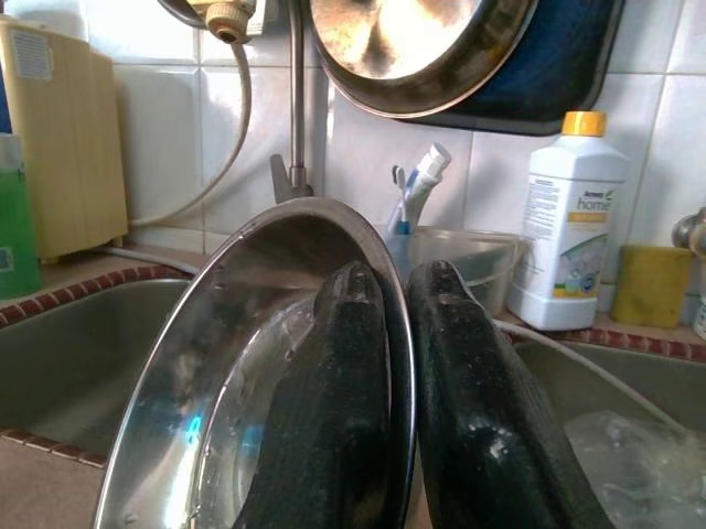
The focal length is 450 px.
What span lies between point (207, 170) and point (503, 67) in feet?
1.353

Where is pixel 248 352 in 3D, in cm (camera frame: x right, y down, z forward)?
(-4.5, 4.0, 19.3)

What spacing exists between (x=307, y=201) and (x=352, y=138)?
17.47 inches

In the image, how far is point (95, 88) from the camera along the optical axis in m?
0.577

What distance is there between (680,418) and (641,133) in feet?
0.989

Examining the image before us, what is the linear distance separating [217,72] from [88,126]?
18.1cm

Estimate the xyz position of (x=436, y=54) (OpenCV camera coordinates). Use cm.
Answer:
(8.4, -20.1, 43.5)

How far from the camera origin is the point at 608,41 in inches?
17.25

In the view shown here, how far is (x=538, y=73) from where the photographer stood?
1.475 ft

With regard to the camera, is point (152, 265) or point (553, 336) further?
point (152, 265)

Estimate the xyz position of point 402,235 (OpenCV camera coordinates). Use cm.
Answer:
(5.9, -2.8, 51.7)

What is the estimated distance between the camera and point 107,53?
0.646m

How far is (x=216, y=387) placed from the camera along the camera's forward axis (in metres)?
0.192

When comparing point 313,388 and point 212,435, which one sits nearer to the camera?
point 313,388

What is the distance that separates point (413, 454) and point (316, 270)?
111 mm

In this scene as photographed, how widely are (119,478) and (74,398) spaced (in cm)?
41.4

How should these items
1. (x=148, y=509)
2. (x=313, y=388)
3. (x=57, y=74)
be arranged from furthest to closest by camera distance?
(x=57, y=74) > (x=148, y=509) > (x=313, y=388)

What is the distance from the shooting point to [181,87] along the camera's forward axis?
0.624 m

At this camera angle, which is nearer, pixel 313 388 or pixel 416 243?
pixel 313 388

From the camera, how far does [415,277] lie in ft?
0.315

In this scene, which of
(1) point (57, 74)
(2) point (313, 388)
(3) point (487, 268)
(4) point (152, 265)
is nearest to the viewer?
(2) point (313, 388)

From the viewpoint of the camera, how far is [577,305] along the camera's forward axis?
1.496 ft

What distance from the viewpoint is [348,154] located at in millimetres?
575
